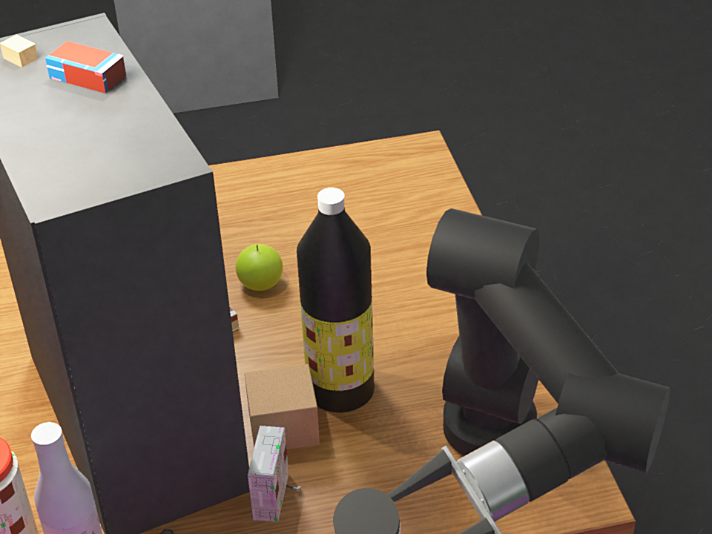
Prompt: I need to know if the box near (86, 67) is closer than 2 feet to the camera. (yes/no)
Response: no

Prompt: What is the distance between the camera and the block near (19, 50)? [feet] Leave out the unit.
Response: 5

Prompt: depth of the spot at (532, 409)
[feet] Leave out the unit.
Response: 5

